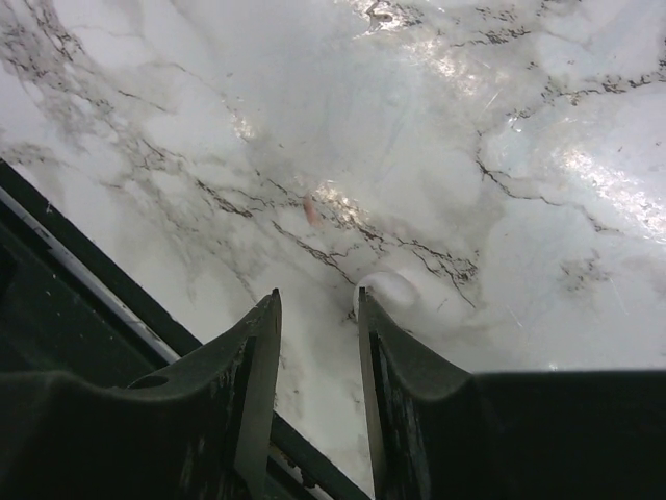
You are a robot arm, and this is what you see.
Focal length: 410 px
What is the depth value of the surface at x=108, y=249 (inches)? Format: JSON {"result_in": 8.2}
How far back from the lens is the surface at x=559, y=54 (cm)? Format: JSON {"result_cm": 13.4}
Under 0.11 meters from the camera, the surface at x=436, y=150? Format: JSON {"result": false}
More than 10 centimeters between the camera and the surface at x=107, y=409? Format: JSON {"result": false}
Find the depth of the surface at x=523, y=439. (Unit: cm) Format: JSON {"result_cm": 3.1}
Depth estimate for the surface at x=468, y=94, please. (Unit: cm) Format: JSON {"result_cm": 14.5}
